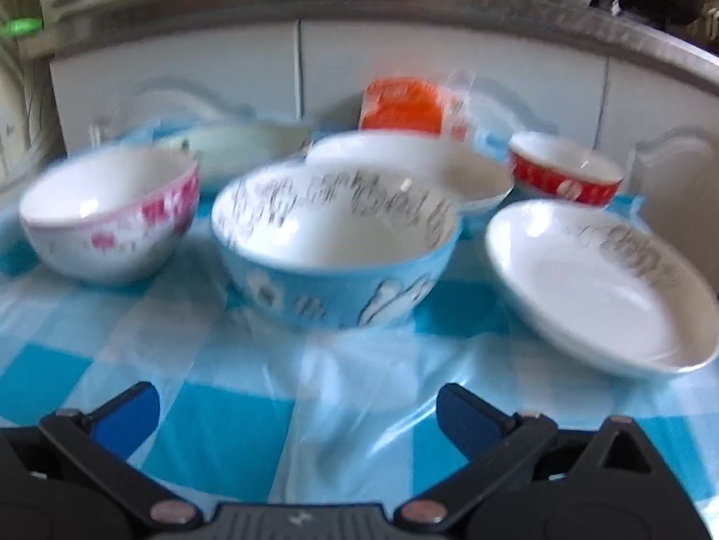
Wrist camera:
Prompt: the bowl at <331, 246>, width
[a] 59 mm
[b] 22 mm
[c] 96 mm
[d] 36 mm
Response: [c]

